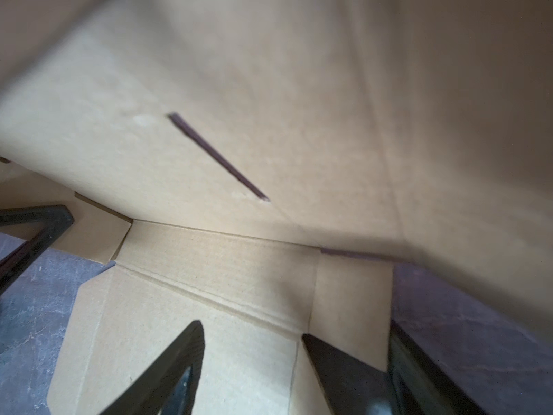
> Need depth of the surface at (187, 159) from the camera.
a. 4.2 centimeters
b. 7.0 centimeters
b
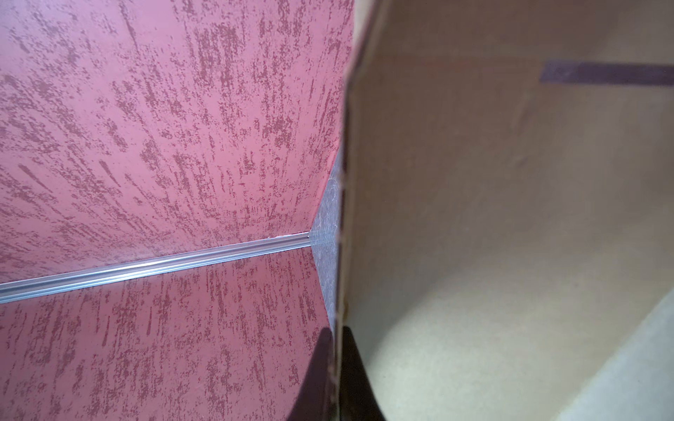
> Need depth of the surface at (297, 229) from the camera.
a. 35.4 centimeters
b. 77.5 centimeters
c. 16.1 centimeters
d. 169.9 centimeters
b
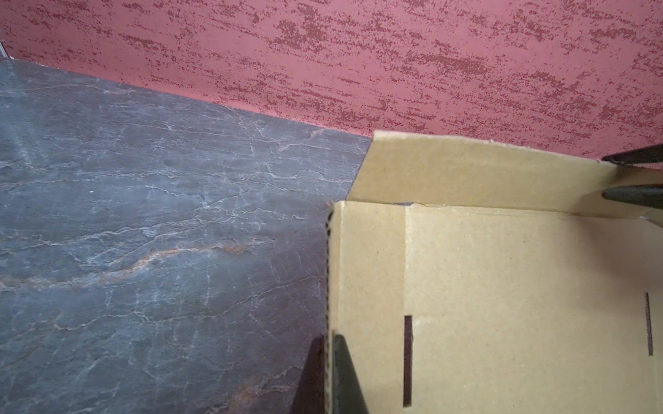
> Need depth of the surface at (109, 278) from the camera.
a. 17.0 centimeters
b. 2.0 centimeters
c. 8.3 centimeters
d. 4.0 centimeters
a
